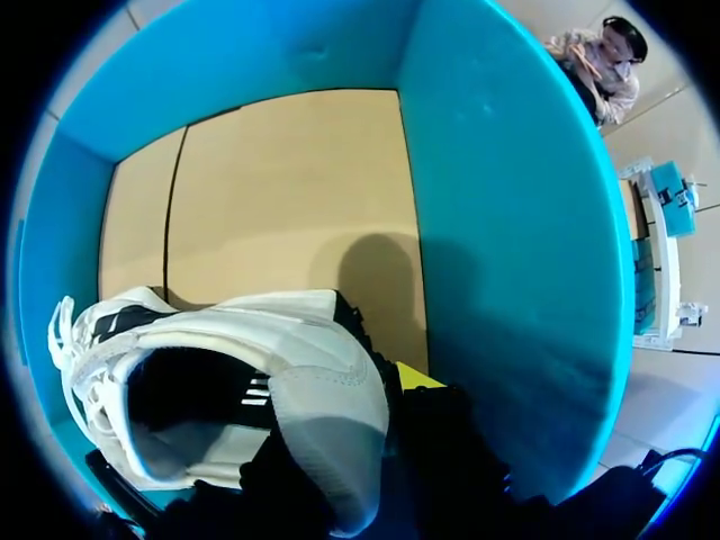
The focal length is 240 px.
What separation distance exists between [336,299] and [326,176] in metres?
0.09

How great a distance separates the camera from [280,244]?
0.504 ft

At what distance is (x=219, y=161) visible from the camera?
14.9cm

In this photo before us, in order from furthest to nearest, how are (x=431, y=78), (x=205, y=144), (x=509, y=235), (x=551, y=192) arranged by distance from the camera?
(x=205, y=144) > (x=431, y=78) > (x=509, y=235) > (x=551, y=192)

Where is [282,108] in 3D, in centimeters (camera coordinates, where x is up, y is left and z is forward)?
(14.6, 8.0, 15.6)

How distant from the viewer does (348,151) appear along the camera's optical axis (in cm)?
16.1

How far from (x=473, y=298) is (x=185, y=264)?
0.20m

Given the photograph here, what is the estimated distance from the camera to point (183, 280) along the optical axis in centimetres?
14.3

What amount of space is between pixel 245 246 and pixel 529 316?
17.0cm

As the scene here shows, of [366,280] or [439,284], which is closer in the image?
[439,284]

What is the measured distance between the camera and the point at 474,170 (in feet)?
0.28

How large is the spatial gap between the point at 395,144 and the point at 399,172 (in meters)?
0.03

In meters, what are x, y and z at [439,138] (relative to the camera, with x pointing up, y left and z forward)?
(0.075, -0.035, 0.111)

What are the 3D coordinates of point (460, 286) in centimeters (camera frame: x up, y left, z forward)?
(-0.5, -4.1, 11.0)

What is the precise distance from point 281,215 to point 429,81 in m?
0.13

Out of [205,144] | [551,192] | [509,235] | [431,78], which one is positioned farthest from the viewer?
[205,144]

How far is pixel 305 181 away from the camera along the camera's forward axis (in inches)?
6.18

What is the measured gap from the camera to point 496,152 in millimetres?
67

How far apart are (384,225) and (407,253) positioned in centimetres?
2.5

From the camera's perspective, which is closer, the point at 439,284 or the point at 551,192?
the point at 551,192

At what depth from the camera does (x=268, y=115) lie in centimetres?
15.4

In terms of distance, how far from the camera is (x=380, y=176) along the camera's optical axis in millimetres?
163

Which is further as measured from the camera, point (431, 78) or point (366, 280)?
point (366, 280)
